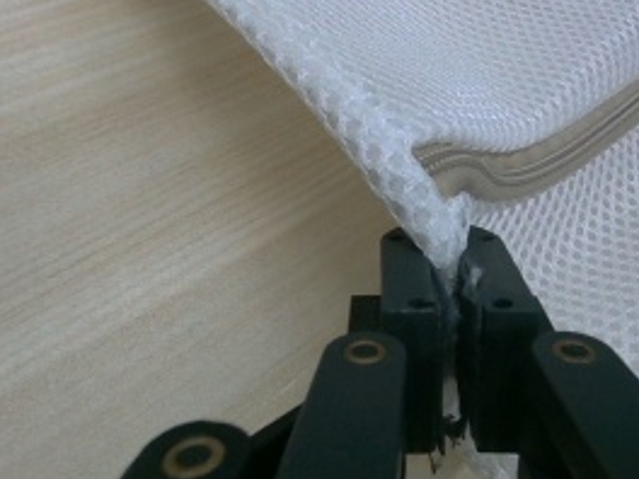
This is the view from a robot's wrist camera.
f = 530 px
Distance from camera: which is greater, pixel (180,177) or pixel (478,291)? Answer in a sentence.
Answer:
As for pixel (180,177) and pixel (478,291), the farther away is pixel (180,177).
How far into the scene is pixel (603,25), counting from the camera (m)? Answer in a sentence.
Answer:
From the lens, pixel (603,25) is about 0.169 m away.
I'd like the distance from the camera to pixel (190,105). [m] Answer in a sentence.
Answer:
Pixel (190,105) appears at a camera distance of 0.146 m.
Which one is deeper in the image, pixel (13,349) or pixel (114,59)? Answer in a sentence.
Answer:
Of the pair pixel (114,59) and pixel (13,349), the one farther out is pixel (114,59).
